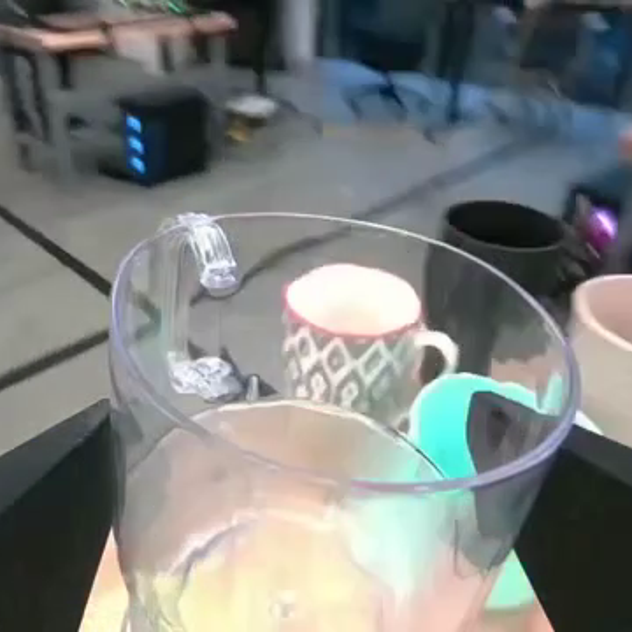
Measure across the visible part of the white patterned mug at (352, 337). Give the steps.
Physical size ≈ 3.7 cm
Edge pixels: (284, 317), (453, 368)
Apparent size = √((453 - 284)² + (368 - 317)²) = 177 px
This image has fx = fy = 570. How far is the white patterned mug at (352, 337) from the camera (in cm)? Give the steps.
Distance from the camera = focal length × physical size / apparent size = 570 × 3.7 / 177 = 11.9 cm
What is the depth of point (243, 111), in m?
4.085
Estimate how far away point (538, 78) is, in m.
3.987
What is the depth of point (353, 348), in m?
0.123
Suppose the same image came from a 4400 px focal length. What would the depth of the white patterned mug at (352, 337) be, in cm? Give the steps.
Distance from the camera = focal length × physical size / apparent size = 4400 × 3.7 / 177 = 92.0 cm
